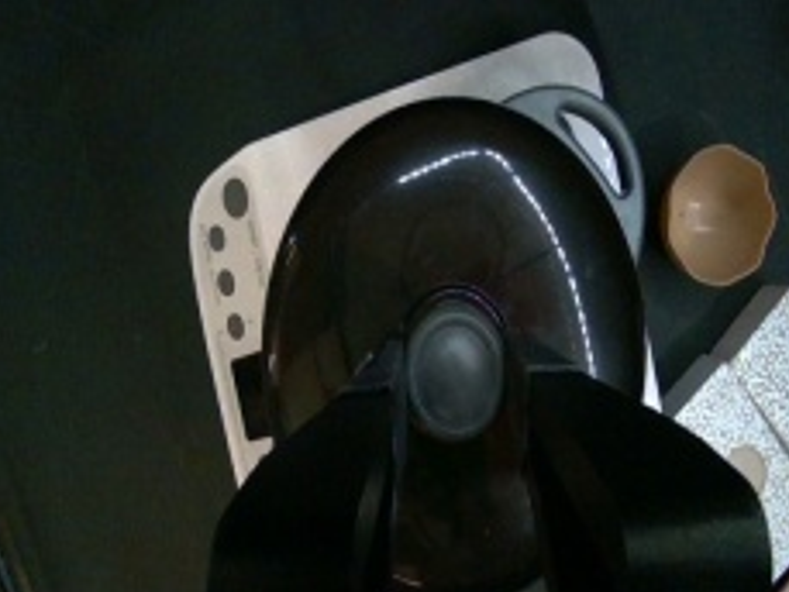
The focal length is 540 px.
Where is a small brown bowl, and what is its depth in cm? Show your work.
Location: (718, 211)
Edge pixels: (663, 215), (773, 215)
Apparent size = 773 - 663 = 110 px
Real size ~ 4.6 cm
Depth = focal length * real size / apparent size = 540 * 4.6 / 110 = 22.6 cm
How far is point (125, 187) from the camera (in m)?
0.254
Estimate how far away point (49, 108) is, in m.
0.255
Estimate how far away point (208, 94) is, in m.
0.253
